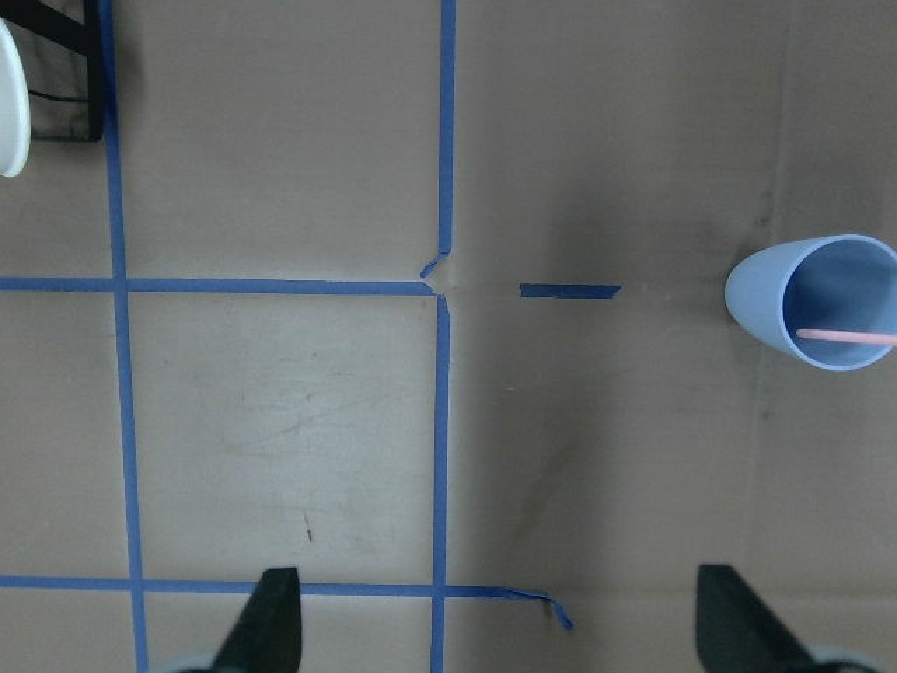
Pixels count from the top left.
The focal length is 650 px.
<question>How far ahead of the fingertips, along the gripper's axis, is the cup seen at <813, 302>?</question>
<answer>Something like 0.31 m.</answer>
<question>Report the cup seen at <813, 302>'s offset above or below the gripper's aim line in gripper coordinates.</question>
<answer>Move 0.05 m up.</answer>
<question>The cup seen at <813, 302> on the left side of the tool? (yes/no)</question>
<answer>No</answer>
